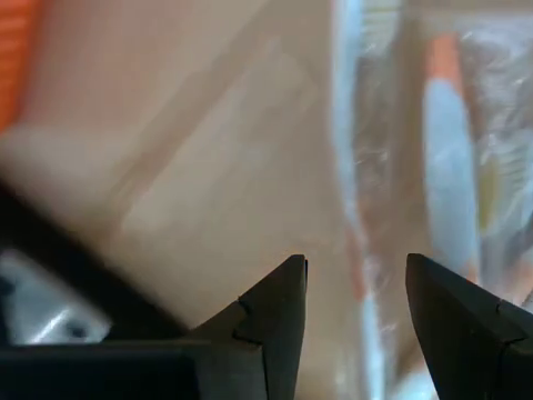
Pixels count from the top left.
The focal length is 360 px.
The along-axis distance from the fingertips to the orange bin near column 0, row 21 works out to 0.6 in.
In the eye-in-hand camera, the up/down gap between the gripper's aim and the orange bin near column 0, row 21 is 2.7 in up.
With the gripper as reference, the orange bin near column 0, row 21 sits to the left.
